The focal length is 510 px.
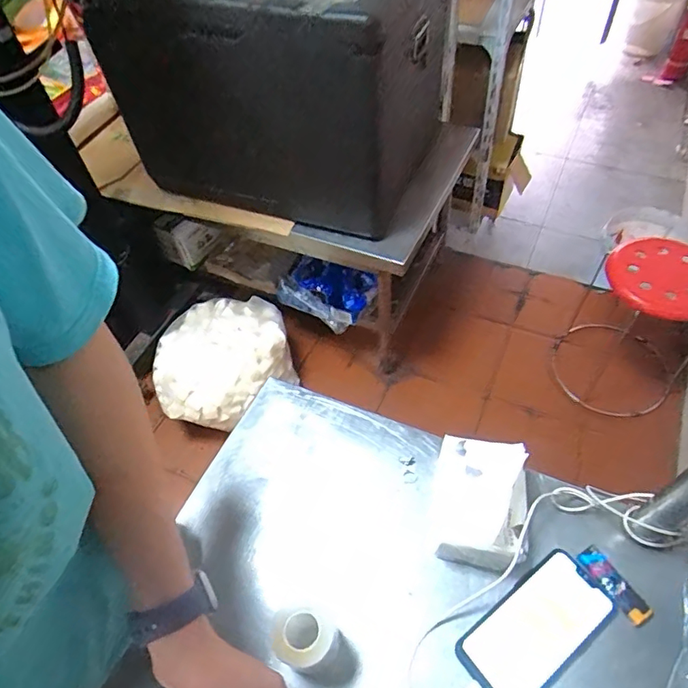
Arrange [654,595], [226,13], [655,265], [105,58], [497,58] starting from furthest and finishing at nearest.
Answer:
[497,58] → [655,265] → [105,58] → [226,13] → [654,595]

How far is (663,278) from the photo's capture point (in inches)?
52.26

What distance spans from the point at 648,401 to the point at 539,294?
0.541 meters

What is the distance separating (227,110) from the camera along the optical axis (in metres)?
1.103

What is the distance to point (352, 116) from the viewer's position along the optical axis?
39.64 inches

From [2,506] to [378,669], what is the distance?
1.256ft

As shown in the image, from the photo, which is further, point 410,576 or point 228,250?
point 228,250

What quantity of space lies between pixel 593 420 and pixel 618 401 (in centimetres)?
12.0

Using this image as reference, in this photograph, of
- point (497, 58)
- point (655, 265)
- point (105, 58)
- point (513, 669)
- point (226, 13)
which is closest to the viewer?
point (513, 669)

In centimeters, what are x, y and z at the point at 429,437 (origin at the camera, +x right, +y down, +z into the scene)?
(10.6, 11.6, 62.1)

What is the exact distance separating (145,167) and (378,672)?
128.2cm

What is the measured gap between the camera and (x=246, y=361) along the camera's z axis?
1.450 meters

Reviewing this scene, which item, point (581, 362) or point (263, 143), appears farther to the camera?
point (581, 362)

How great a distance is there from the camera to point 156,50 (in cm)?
104.4

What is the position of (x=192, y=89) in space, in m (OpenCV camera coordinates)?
(-0.312, -0.527, 1.085)

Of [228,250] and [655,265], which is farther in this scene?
[228,250]

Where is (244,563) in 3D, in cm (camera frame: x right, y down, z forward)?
(-10.9, 24.3, 55.6)

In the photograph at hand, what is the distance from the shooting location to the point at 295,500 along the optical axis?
1.968 feet

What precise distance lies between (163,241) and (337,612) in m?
1.463

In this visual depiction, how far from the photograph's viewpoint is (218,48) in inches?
39.72

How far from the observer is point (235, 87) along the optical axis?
105.6 cm

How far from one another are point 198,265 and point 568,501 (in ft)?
4.759

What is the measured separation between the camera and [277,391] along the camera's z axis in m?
0.684
